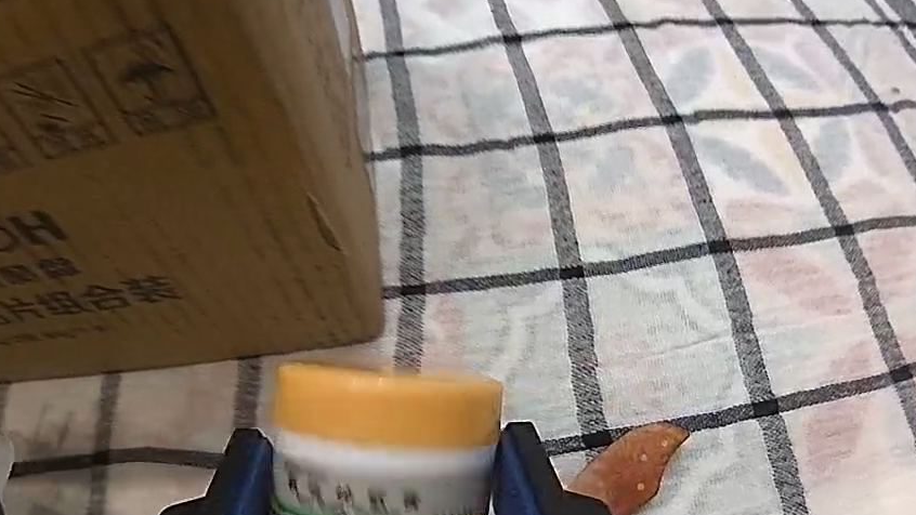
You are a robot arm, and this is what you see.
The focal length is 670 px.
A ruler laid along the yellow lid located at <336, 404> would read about 3.8 cm.
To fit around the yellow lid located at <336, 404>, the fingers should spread 1.2 cm.
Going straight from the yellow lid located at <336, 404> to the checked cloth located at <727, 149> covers 19.2 cm.
